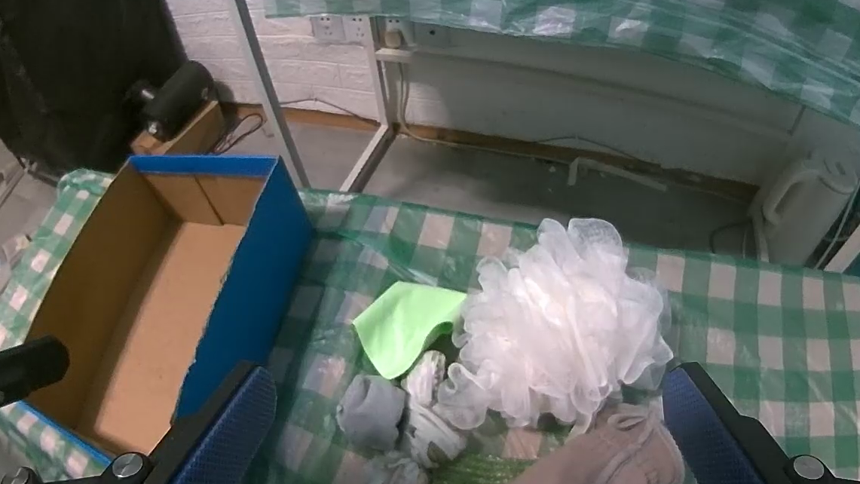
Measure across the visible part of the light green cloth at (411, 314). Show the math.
Actual size ~ 9.0 cm
Endpoints: (368, 357), (440, 287)
Size in the image = sqrt((440 - 368)**2 + (357 - 287)**2) = 100 px
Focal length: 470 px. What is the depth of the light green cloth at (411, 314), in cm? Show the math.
Depth = focal length * actual size / size in the image = 470 * 9.0 / 100 = 42.3 cm
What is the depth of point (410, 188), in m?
1.030
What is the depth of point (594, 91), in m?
0.886
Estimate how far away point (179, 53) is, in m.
1.083
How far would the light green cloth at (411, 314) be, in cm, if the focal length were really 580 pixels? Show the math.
Depth = focal length * actual size / size in the image = 580 * 9.0 / 100 = 52.2 cm
